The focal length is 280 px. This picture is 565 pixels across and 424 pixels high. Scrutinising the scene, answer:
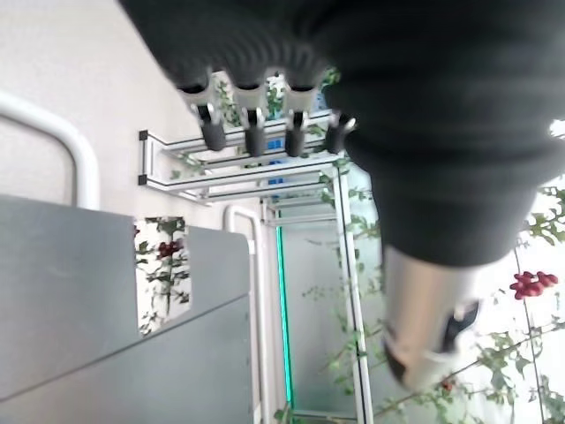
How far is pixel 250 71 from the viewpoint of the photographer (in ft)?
0.31

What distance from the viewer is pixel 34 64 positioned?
0.65 metres

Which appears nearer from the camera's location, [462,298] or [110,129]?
[462,298]

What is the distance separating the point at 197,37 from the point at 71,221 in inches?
9.33

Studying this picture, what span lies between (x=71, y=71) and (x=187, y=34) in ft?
3.07

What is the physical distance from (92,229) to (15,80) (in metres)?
0.62

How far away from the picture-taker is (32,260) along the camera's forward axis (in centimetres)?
20.8

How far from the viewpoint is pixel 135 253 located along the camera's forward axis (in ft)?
1.02

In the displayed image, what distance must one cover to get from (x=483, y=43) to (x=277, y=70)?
0.06 metres

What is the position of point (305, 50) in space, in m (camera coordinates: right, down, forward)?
(0.004, -0.048, 0.076)

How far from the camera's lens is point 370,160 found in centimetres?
6.9

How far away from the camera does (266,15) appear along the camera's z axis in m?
0.07

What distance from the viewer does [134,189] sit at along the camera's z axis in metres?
0.90

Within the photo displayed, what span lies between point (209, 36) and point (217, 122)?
2.92 inches

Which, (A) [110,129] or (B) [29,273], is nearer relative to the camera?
(B) [29,273]

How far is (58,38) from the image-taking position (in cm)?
71.1

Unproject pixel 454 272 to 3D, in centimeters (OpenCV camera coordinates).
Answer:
(4.0, 1.1, 6.7)

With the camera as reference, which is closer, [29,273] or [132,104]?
[29,273]

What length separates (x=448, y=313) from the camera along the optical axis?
7.4cm

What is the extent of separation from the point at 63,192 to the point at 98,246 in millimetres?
558

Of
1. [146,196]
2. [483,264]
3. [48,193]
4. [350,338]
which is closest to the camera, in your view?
[483,264]

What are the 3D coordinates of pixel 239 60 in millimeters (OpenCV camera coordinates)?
(-15, -52, 87)

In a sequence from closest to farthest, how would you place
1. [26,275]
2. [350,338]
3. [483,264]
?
[483,264]
[26,275]
[350,338]
